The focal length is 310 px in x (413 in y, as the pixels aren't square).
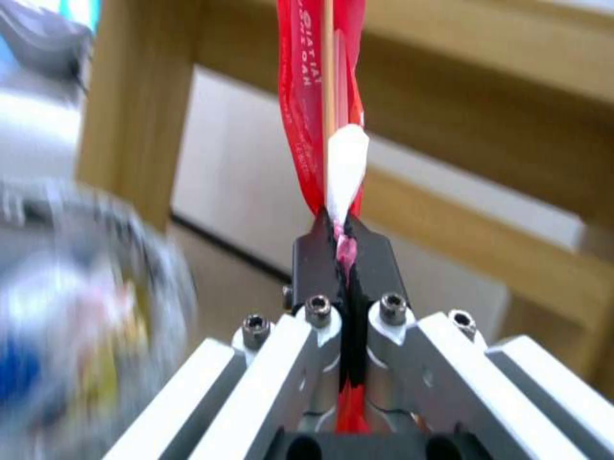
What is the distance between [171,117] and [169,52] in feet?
0.550

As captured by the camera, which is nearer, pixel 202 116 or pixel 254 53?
pixel 254 53

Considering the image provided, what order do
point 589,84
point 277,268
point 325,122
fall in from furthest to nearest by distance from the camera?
point 277,268 → point 589,84 → point 325,122

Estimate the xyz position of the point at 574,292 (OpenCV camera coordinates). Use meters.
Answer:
(0.509, 0.090, 0.583)

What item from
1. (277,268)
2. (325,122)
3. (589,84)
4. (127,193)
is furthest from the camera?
(277,268)

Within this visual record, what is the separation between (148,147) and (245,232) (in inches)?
20.83

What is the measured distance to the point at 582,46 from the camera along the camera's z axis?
51.0 cm

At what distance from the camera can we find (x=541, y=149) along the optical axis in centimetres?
83.0

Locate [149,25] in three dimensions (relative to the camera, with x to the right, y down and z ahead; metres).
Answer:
(-0.479, -0.464, 0.924)

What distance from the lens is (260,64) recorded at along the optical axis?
1090mm

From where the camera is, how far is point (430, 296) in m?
1.238

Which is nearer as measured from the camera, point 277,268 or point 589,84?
point 589,84

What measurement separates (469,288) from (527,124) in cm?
53.5

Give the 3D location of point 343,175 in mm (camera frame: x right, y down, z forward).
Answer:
(16, -18, 135)

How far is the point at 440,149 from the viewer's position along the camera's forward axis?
0.921 meters

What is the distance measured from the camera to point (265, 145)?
4.635 feet

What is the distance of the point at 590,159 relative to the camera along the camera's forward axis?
799mm

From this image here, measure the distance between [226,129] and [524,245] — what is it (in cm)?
124.1

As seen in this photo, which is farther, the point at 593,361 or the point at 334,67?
the point at 593,361

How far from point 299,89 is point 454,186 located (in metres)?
1.202

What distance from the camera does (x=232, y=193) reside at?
1.466m

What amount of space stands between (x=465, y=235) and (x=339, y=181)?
1.910ft

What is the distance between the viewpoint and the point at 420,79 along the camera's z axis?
889mm
